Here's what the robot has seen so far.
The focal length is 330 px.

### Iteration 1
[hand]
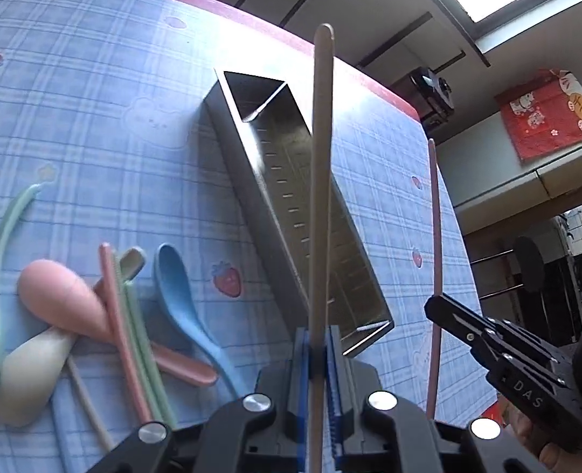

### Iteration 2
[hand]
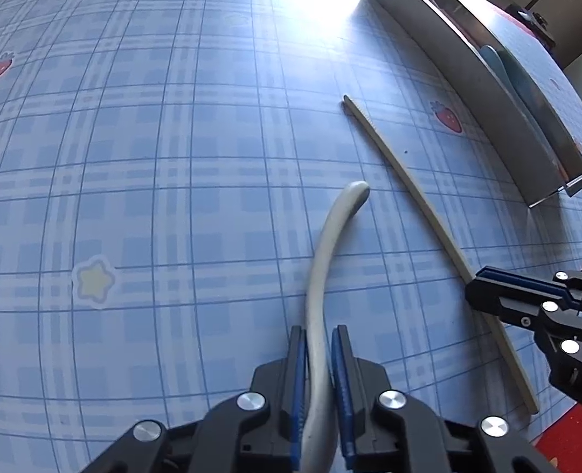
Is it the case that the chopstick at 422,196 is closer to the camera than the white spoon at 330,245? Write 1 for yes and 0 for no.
0
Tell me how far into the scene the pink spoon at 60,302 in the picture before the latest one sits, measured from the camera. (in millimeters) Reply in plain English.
The camera is separated from the pink spoon at 60,302 in the picture before the latest one by 162 millimetres.
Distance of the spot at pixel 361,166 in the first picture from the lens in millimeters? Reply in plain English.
The range from the camera to the spot at pixel 361,166 in the first picture is 450 millimetres.
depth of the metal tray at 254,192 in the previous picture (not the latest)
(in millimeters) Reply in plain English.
The estimated depth of the metal tray at 254,192 in the previous picture (not the latest) from the camera is 270 millimetres.
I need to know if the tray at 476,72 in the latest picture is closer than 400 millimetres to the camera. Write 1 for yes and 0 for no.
1
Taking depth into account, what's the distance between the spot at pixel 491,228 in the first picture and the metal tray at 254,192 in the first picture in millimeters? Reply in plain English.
The spot at pixel 491,228 in the first picture and the metal tray at 254,192 in the first picture sit about 2309 millimetres from each other.
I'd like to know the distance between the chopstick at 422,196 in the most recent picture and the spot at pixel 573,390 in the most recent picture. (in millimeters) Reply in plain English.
The distance from the chopstick at 422,196 in the most recent picture to the spot at pixel 573,390 in the most recent picture is 127 millimetres.
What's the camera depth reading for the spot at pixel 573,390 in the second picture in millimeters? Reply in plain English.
From where the picture was taken, the spot at pixel 573,390 in the second picture is about 80 millimetres away.
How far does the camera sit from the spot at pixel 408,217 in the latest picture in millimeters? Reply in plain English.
The depth at the spot at pixel 408,217 in the latest picture is 169 millimetres.
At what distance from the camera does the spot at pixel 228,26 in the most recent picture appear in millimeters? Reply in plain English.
The distance between the camera and the spot at pixel 228,26 in the most recent picture comes out to 192 millimetres.
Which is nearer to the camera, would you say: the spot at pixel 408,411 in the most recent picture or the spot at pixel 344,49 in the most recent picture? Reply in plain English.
Looking at the spot at pixel 408,411 in the most recent picture and the spot at pixel 344,49 in the most recent picture, what sits nearer the lens is the spot at pixel 408,411 in the most recent picture.
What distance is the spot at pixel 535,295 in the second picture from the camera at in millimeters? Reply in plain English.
The photo places the spot at pixel 535,295 in the second picture at a depth of 124 millimetres.
